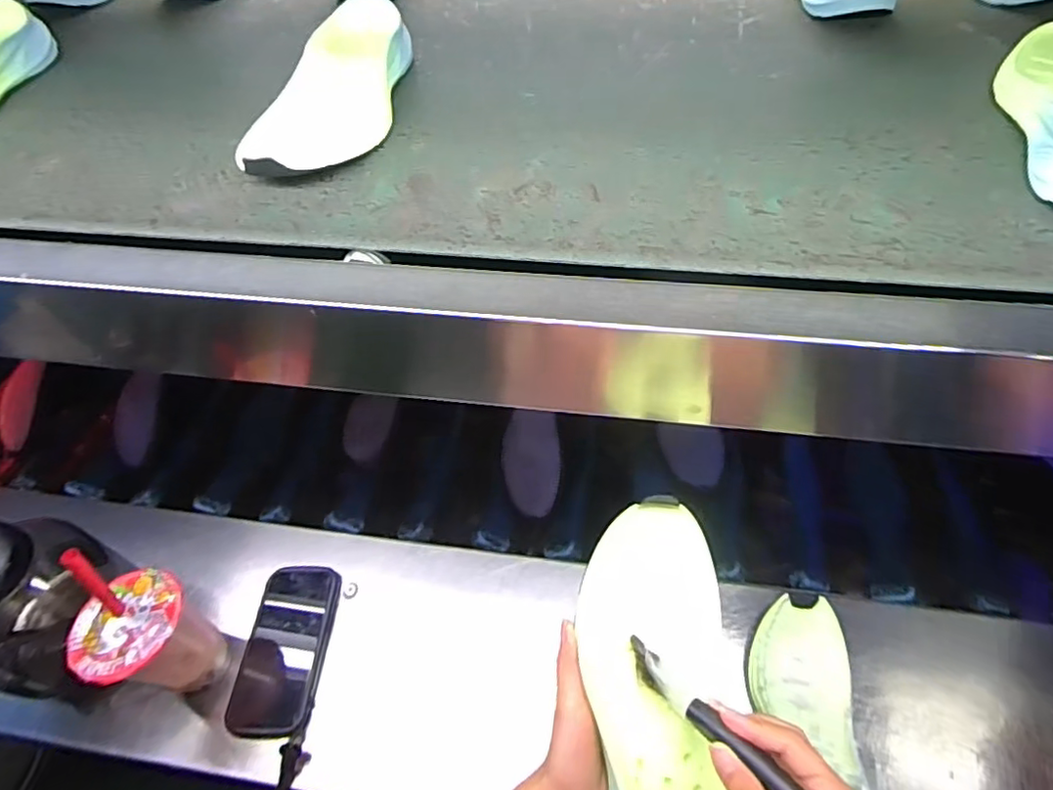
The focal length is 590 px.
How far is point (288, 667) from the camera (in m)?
0.621
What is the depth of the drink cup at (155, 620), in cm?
55.0
